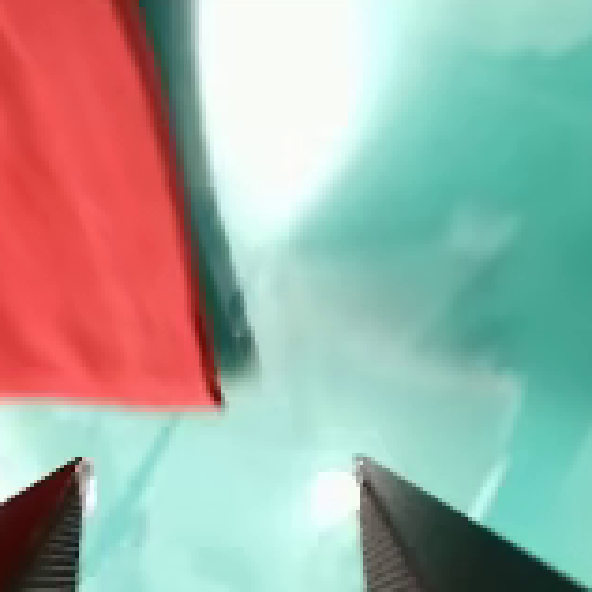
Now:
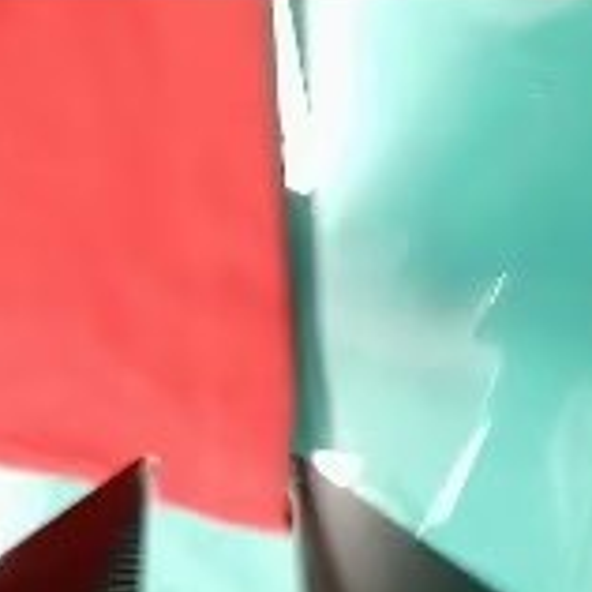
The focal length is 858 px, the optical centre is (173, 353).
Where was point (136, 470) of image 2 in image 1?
on the gripper
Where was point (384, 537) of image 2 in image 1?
on the gripper
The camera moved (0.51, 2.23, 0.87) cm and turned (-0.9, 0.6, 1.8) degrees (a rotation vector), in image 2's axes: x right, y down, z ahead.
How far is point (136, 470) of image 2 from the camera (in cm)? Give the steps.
In image 1: it moves with the camera, so can't triangulate
Depth ≈ 16.0 cm
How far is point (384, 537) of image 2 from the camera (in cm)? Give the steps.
In image 1: it moves with the camera, so can't triangulate
Depth ≈ 12.6 cm
